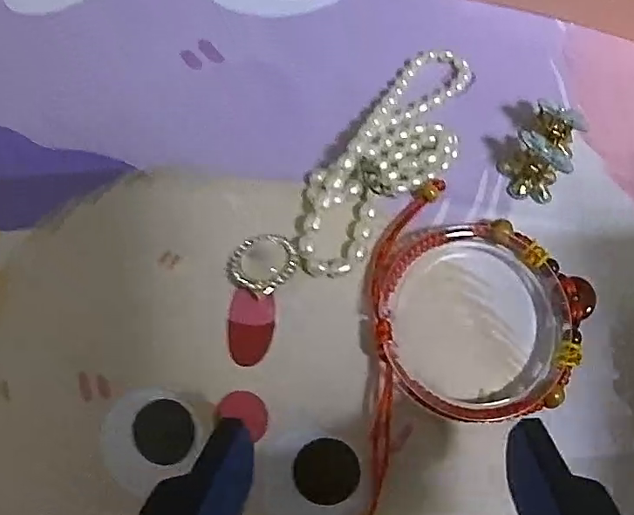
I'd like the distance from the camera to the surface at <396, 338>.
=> The picture puts the surface at <396, 338> at a depth of 14.7 centimeters.
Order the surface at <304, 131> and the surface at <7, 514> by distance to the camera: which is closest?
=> Between the surface at <304, 131> and the surface at <7, 514>, the lens is nearest to the surface at <7, 514>.
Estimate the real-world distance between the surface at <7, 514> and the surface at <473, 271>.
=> Measured in 3D, the distance from the surface at <7, 514> to the surface at <473, 271> is 15.6 centimeters.
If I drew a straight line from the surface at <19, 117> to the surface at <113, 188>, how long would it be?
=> Measured point to point, the surface at <19, 117> and the surface at <113, 188> are 5.5 centimeters apart.
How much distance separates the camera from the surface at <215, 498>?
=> The surface at <215, 498> sits 8.7 centimeters from the camera.
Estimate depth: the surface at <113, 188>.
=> Measured from the camera, the surface at <113, 188> is 16.1 centimeters away.
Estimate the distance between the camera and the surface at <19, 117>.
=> The surface at <19, 117> has a depth from the camera of 17.1 centimeters.
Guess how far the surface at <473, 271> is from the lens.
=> As far as I can tell, the surface at <473, 271> is 15.5 centimeters from the camera.
